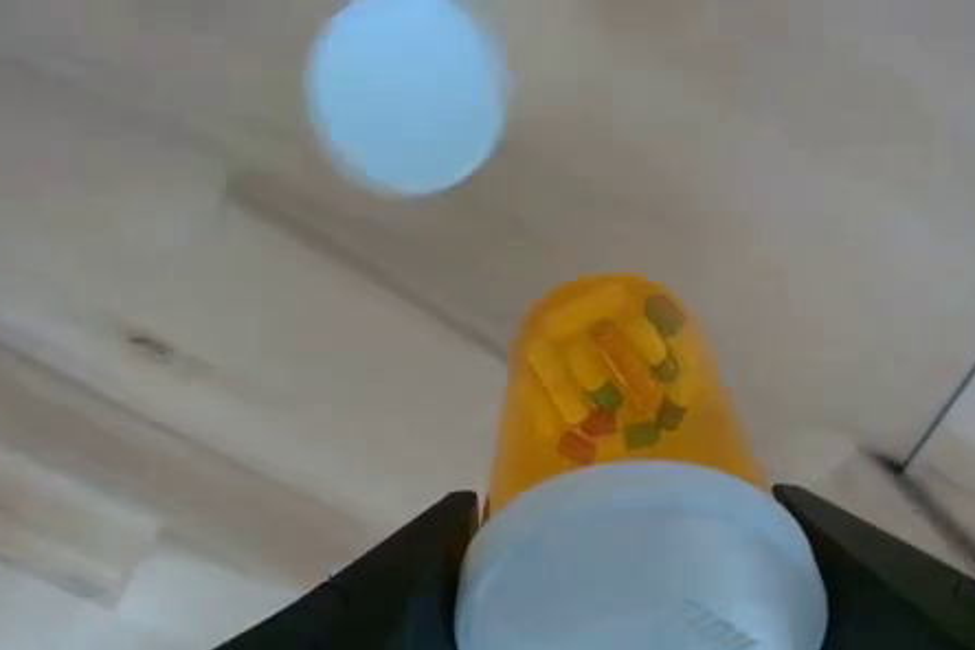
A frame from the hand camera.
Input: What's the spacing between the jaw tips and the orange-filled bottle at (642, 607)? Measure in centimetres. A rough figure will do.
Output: 3
